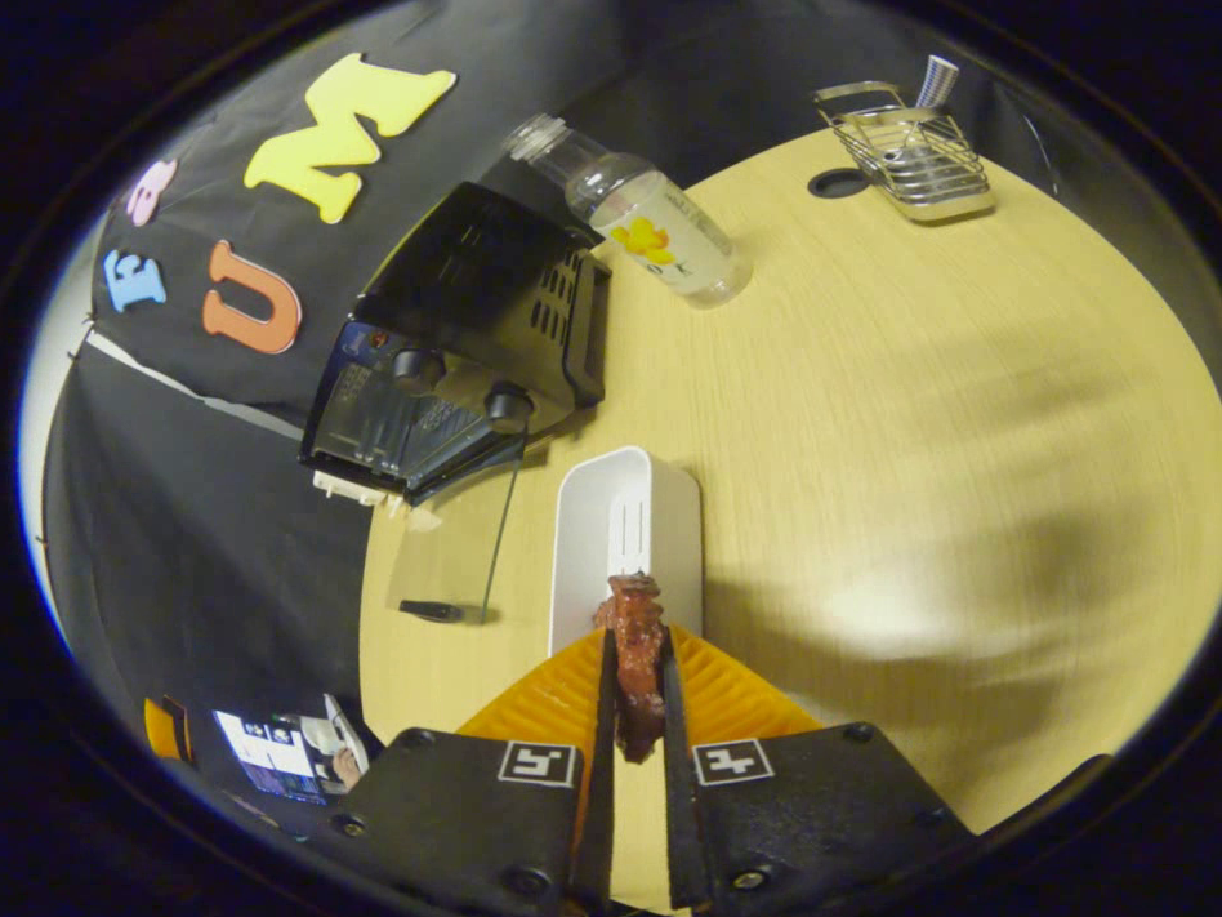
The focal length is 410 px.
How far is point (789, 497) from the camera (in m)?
0.19
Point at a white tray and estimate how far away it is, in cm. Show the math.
Pixel: (629, 502)
Edges: (554, 550), (700, 550)
Size in pixels = 700 − 554 = 146 px
True size ≈ 7.7 cm
Distance = focal length × true size ÷ size in pixels = 410 × 7.7 ÷ 146 = 21.6 cm
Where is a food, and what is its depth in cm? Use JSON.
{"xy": [629, 611], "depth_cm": 12.5}
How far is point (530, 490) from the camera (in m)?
0.35
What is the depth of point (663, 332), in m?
0.30
